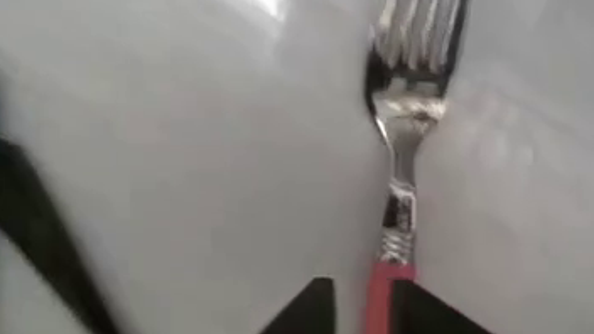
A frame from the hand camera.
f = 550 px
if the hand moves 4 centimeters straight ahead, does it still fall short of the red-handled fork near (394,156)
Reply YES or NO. YES
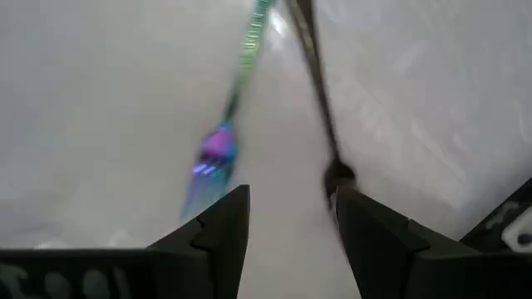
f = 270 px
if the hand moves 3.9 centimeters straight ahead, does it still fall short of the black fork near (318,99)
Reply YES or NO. YES
